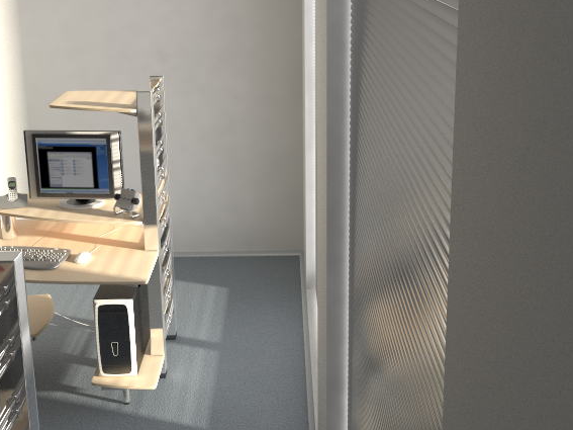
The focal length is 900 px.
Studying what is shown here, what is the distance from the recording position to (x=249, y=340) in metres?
5.31

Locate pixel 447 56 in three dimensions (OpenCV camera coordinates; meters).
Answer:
(0.19, -0.19, 1.05)

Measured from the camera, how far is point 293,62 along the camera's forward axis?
622 cm

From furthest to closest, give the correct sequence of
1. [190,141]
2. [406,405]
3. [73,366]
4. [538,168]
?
[190,141], [73,366], [406,405], [538,168]

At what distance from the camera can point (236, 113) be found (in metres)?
6.34

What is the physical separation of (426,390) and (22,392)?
136 centimetres

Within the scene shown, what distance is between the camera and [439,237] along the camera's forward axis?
1139 millimetres

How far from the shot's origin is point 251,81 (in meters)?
6.27

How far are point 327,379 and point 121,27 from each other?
3.89 metres

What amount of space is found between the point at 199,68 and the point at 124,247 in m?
1.95

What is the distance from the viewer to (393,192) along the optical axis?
161 centimetres

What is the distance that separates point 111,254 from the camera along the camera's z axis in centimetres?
461

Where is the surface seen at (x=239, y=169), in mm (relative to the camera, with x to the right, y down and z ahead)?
(-342, -329, 6467)

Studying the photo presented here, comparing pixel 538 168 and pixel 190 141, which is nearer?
pixel 538 168

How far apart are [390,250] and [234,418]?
118 inches

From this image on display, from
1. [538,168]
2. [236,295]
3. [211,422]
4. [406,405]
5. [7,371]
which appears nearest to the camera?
[538,168]

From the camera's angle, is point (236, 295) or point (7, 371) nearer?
point (7, 371)

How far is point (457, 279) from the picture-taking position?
662 mm

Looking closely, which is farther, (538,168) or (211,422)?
(211,422)

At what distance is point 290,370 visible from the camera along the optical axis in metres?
4.95

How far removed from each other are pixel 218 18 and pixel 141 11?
0.53 m

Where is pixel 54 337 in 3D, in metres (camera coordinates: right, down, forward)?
(-1.38, 0.72, 5.38)

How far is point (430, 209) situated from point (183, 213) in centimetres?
545
